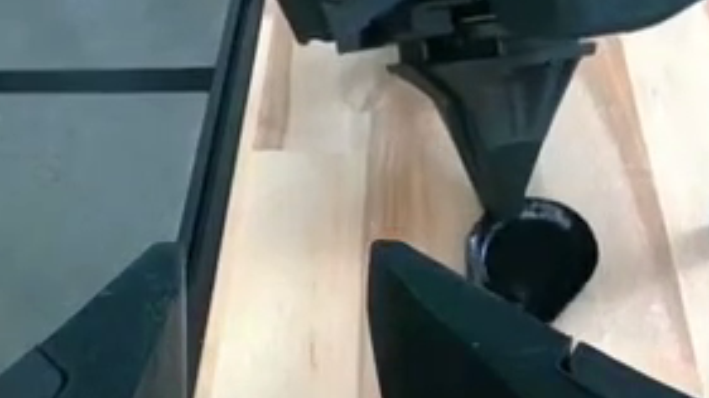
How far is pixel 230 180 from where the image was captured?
0.388m

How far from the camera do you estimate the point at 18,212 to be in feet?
4.549

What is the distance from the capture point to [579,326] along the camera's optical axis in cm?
33.7

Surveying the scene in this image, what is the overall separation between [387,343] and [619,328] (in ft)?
0.803

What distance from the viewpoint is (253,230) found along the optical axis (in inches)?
14.55

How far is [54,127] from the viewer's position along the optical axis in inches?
59.42

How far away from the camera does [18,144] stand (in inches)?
58.50

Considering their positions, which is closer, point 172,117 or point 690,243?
point 690,243

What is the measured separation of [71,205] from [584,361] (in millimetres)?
1406

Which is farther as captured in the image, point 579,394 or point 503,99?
point 503,99

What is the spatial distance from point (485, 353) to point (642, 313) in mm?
276

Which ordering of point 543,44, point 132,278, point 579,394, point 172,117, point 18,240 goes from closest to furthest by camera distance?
point 579,394, point 132,278, point 543,44, point 18,240, point 172,117

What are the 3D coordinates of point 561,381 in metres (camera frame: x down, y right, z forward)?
(0.016, 0.017, 0.076)

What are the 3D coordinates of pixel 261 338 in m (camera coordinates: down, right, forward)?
(0.056, -0.039, 0.337)

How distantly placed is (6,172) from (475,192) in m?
1.291

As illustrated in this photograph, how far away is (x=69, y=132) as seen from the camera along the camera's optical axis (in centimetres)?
149.8

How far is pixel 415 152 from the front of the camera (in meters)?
0.392

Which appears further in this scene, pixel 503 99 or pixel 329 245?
pixel 329 245

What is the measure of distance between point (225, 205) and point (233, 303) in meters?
0.052

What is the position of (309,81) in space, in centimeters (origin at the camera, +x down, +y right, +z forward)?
(-6.1, -2.4, 42.4)

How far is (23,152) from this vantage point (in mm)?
1471

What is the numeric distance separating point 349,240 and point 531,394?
29.0cm

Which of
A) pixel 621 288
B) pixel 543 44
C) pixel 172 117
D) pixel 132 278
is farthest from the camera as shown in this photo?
pixel 172 117
